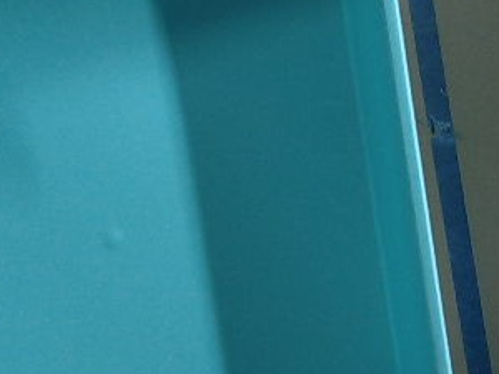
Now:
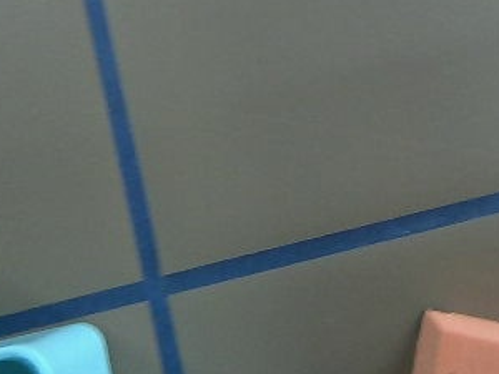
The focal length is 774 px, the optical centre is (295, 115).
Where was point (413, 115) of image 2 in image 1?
out of view
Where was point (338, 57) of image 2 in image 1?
out of view
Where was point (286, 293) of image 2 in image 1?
out of view
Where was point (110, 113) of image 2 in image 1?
out of view
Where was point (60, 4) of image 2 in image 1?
out of view
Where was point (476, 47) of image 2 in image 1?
out of view
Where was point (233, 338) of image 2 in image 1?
out of view
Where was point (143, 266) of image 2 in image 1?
out of view
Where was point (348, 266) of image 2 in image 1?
out of view
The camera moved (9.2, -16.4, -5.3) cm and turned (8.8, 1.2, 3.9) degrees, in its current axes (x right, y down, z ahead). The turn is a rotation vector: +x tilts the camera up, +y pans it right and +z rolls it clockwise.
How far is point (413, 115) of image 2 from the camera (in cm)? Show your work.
Same point in image 1: out of view, so can't triangulate
Depth ≈ 38.0 cm
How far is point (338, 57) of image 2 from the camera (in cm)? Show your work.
Same point in image 1: out of view, so can't triangulate
Depth ≈ 38.3 cm
